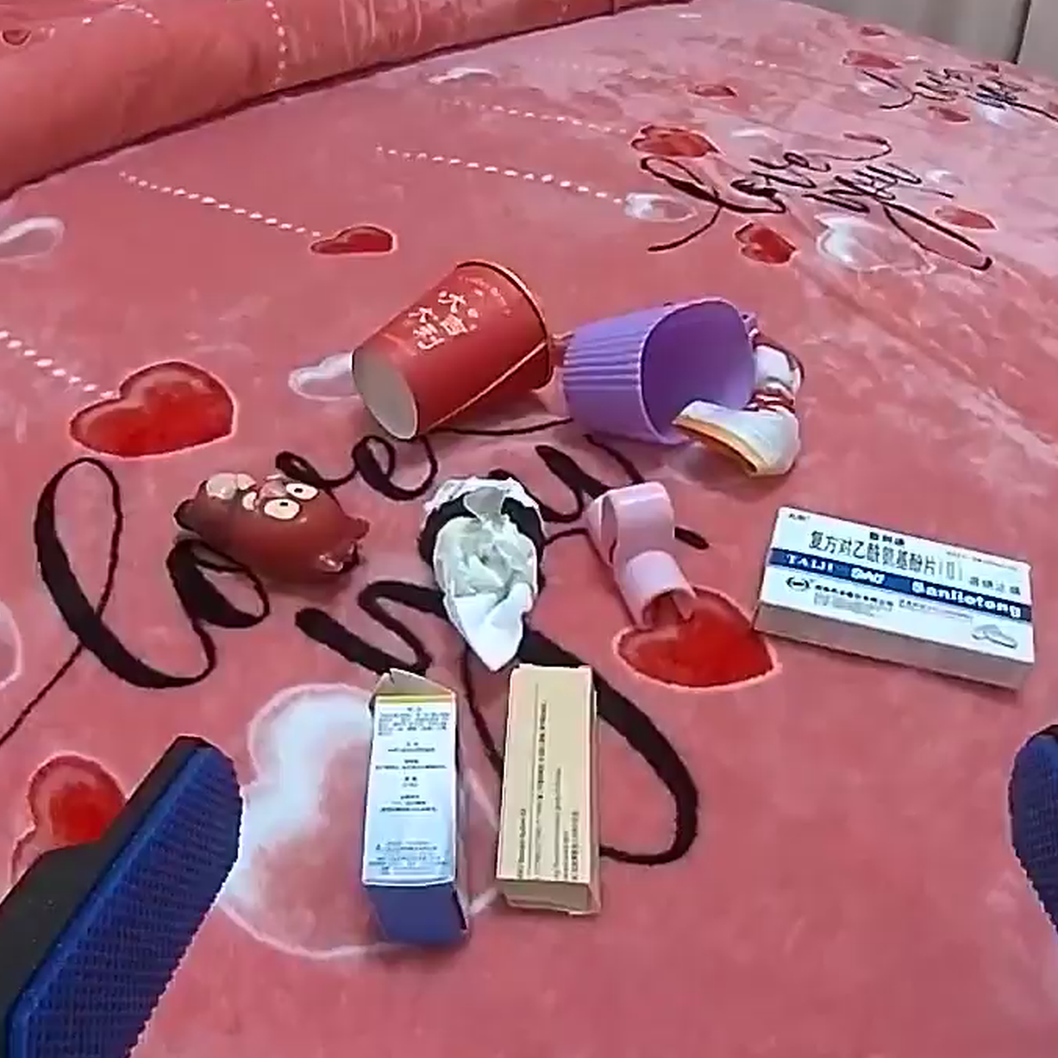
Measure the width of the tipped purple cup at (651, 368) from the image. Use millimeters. 65mm
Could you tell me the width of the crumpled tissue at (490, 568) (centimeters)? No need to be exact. 4cm
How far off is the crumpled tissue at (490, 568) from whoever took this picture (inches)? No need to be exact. 14in
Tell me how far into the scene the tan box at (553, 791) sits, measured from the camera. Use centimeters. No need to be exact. 28cm
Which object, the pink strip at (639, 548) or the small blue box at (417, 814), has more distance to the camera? The pink strip
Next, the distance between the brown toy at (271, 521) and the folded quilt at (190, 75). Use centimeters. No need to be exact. 69cm
